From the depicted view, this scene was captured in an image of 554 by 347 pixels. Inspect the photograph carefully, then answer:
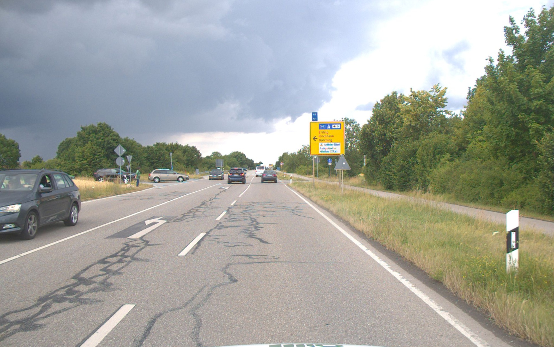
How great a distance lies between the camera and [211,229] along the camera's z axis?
39.1 ft

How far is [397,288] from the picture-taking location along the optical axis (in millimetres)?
6121

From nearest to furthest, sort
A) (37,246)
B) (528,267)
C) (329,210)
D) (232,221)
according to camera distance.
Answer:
(528,267) → (37,246) → (232,221) → (329,210)

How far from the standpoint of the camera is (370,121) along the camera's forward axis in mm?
43179

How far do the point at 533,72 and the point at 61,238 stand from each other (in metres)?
18.5

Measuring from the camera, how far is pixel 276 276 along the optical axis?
22.1ft

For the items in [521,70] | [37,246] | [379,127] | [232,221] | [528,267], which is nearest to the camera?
[528,267]

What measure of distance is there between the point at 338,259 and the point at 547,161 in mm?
11518

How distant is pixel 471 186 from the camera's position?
894 inches

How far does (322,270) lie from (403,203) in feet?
29.8

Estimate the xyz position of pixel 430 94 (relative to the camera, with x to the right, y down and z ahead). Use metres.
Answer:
(11.14, -5.40, 34.86)

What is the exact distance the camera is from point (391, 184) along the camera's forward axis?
36326 millimetres

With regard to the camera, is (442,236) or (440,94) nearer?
(442,236)

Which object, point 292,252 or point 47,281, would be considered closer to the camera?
point 47,281

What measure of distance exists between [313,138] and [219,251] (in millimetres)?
26233

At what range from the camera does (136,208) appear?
18.0m

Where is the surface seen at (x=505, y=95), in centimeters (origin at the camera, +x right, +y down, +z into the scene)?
(961, -305, 1995)

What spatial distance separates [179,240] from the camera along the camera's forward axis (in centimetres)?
1000

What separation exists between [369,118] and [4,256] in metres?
38.9

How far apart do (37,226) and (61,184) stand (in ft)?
6.36

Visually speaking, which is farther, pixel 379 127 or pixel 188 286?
pixel 379 127

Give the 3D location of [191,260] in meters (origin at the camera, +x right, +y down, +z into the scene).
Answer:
(-1.51, 1.43, 7.80)

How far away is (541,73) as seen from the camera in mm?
18734
